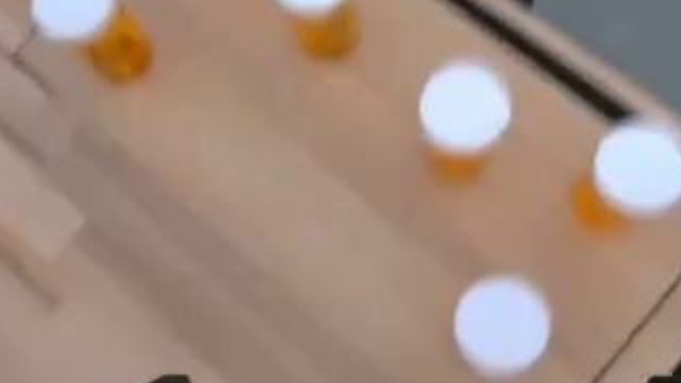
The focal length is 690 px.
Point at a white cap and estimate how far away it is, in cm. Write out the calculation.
Location: (501, 311)
Edge pixels: (503, 277), (503, 377)
Size in pixels = 377 - 277 = 100 px
Physical size ≈ 4.8 cm
Depth = focal length × physical size / size in pixels = 690 × 4.8 / 100 = 33.1 cm
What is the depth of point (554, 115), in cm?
40.8
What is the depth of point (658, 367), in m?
0.426
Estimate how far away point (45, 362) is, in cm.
45.4
